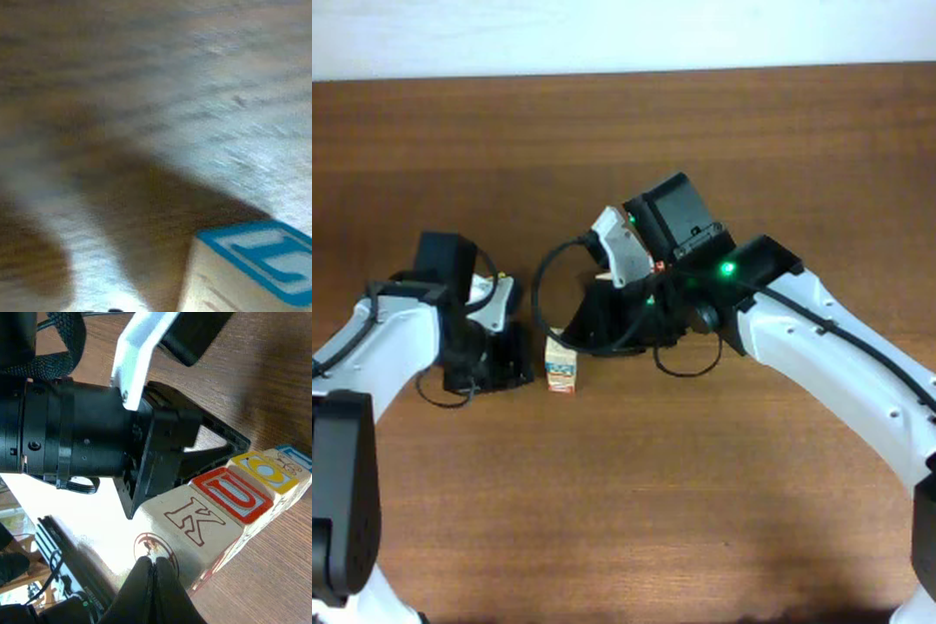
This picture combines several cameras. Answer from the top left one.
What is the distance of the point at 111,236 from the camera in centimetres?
9.9

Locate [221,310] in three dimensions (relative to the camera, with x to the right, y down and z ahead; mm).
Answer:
(14, 34, 102)

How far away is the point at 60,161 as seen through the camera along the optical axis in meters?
0.087

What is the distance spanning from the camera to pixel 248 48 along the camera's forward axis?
10.1cm

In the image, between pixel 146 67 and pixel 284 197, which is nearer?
pixel 146 67

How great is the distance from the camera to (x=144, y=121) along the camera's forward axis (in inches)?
3.69

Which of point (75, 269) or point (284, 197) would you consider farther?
point (284, 197)

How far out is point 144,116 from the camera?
0.307ft

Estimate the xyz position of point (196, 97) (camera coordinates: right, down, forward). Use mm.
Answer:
(8, -12, 99)

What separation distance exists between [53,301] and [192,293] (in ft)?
0.114

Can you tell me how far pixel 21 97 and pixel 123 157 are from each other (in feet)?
0.082

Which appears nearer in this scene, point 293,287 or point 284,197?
point 293,287

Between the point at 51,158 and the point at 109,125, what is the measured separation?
0.013m

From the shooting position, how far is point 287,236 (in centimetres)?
11.4

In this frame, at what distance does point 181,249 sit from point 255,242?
0.017 metres

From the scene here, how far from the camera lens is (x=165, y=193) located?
103 mm

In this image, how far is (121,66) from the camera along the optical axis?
0.087m

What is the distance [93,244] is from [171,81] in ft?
0.125

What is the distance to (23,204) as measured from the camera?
86 millimetres

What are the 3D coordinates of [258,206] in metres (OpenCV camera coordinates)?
(0.026, 0.013, 0.120)
